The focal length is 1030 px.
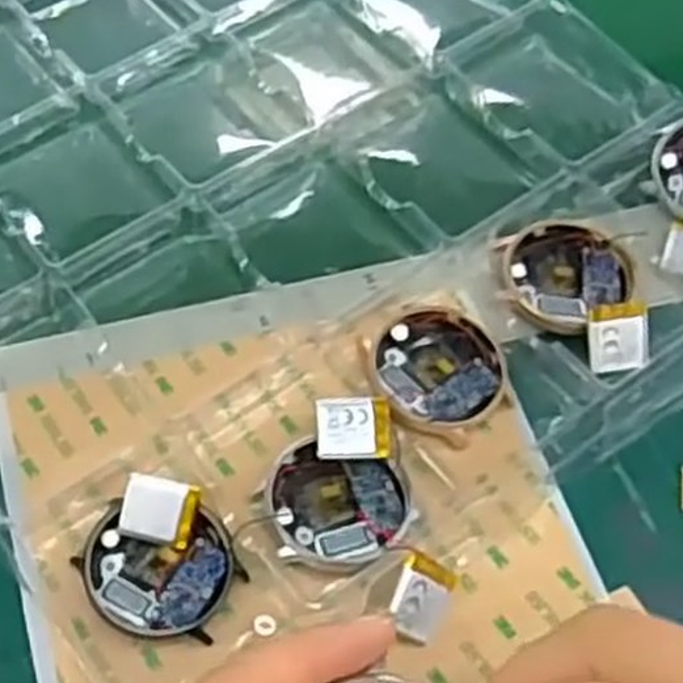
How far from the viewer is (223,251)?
365 millimetres

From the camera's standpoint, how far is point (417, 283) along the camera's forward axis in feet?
1.228

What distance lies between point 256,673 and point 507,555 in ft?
0.390

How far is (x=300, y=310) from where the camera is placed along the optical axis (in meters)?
0.361

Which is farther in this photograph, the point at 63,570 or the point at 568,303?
the point at 568,303

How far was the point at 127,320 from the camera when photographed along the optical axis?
0.350 metres

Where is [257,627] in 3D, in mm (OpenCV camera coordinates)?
(-25, 84, 302)

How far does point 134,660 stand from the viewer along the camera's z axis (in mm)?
295

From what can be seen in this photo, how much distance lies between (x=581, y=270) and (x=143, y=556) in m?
0.183

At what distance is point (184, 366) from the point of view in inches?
13.56

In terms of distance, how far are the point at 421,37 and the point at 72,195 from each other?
0.167 meters

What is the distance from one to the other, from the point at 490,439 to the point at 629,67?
0.172m

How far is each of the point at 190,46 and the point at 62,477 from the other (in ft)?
0.647

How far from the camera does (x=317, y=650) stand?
0.772 feet

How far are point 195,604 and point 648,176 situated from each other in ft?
0.762

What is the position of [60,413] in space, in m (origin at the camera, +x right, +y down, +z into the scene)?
(-0.093, 0.024, 0.330)

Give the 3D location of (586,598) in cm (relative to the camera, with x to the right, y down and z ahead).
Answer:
(7.1, 7.7, 32.3)

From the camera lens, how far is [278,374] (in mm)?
347

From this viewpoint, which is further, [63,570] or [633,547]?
[633,547]

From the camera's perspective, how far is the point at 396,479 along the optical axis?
0.323 metres
